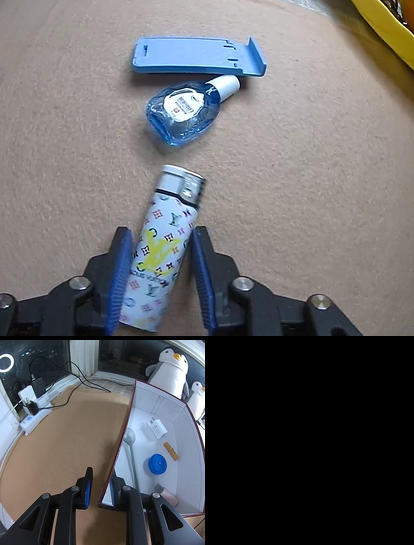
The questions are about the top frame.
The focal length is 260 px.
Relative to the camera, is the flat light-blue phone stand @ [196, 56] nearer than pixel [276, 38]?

Yep

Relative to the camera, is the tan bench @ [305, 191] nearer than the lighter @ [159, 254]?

Nope

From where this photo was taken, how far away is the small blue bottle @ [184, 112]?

About 12.6 centimetres

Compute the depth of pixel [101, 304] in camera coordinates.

About 6.7 centimetres

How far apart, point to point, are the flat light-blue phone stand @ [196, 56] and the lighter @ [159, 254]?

About 11.0 centimetres

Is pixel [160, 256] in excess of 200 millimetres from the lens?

Nope

